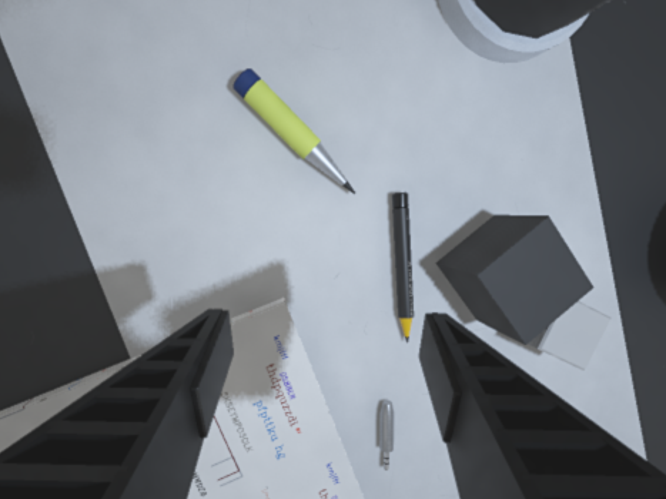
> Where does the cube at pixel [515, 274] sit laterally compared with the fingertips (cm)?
Right 9.5 centimetres.
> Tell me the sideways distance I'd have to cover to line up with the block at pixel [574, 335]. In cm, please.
Right 14.0 centimetres.
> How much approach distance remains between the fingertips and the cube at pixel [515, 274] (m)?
0.073 metres.
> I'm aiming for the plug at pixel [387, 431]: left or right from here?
Right.
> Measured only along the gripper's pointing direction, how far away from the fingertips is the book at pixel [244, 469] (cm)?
4.4 centimetres.
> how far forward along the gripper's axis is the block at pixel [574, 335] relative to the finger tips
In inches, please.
3.1 inches.
